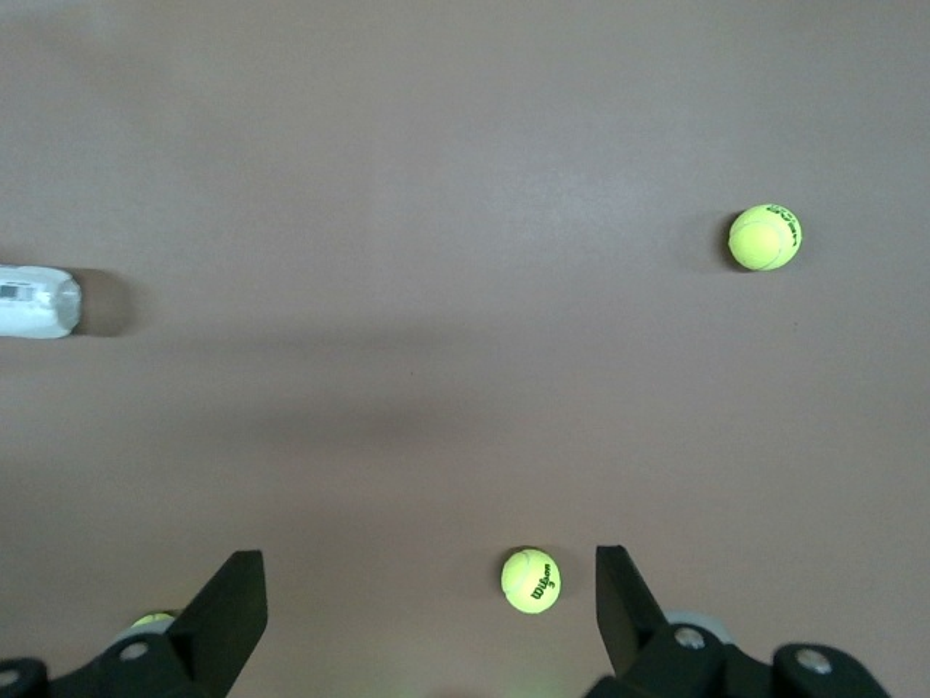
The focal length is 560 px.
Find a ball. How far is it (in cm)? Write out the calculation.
Position in the image: (766, 236)
Edge pixels: (741, 214), (788, 260)
Span in pixels = √((788 - 741)² + (260 - 214)²) = 66 px
Real span ≈ 6.5 cm
Depth = focal length · real span / span in pixels = 560 · 6.5 / 66 = 55.2 cm
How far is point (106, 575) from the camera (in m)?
0.70
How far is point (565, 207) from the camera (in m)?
0.60
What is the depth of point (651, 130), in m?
0.59
